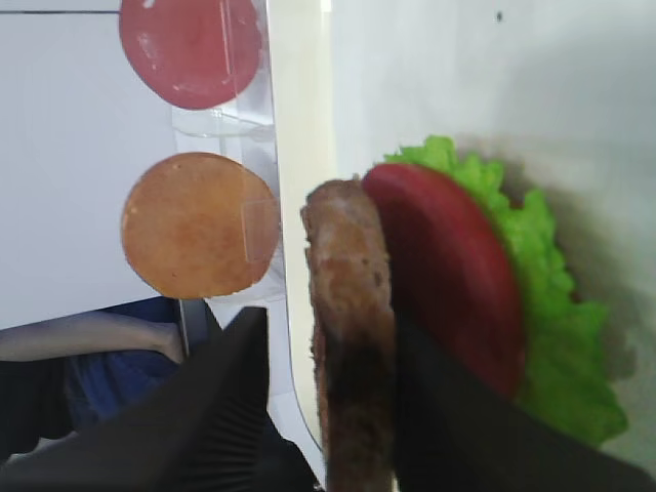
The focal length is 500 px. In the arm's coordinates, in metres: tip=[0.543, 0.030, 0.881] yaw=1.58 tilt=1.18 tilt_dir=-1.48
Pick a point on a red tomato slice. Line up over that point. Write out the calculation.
Red tomato slice: pixel (454, 284)
Going straight down, the gripper lands at: (429, 307)
Error right in the picture ~ 0.007 m
Error up in the picture ~ 0.012 m
Picture right, in the arm's axes = (cos(yaw), sin(yaw)) = (cos(1.58), sin(1.58)) = (-0.009, 1.000)
Picture up, in the arm's axes = (-sin(yaw), cos(yaw)) = (-1.000, -0.009)
Move = error right * picture right + error up * picture up = 0.007 * (-0.009, 1.000) + 0.012 * (-1.000, -0.009) = (-0.012, 0.007) m
Goal = tip + move = (0.543, 0.030) + (-0.012, 0.007) = (0.531, 0.037) m
Distance to move = sqrt((-0.012)**2 + 0.007**2) = 0.014 m
Already lined up (within 0.02 m)? 0.014 < 0.02, so yes
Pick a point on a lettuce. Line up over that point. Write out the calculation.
Lettuce: pixel (566, 392)
Going straight down, the gripper lands at: (429, 307)
Error right in the picture ~ 0.036 m
Error up in the picture ~ -0.001 m
Picture right, in the arm's axes = (cos(yaw), sin(yaw)) = (cos(1.58), sin(1.58)) = (-0.009, 1.000)
Picture up, in the arm's axes = (-sin(yaw), cos(yaw)) = (-1.000, -0.009)
Move = error right * picture right + error up * picture up = 0.036 * (-0.009, 1.000) + (-0.001) * (-1.000, -0.009) = (0.001, 0.036) m
Goal = tip + move = (0.543, 0.030) + (0.001, 0.036) = (0.544, 0.066) m
Distance to move = sqrt(0.001**2 + 0.036**2) = 0.036 m
Already lined up (within 0.02 m)? 0.036 >= 0.02, so no
